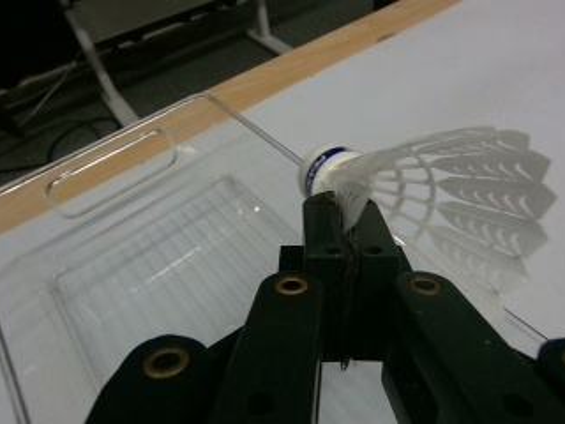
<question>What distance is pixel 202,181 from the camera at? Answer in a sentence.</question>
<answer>Pixel 202,181 appears at a camera distance of 32.0 centimeters.</answer>
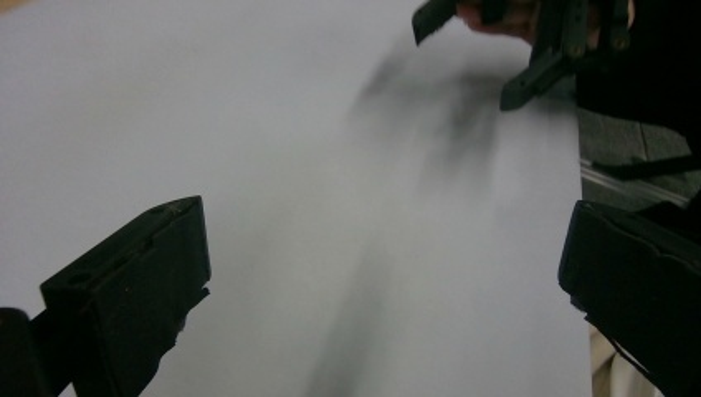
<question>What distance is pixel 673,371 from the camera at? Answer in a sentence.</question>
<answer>Pixel 673,371 appears at a camera distance of 6.3 centimeters.</answer>
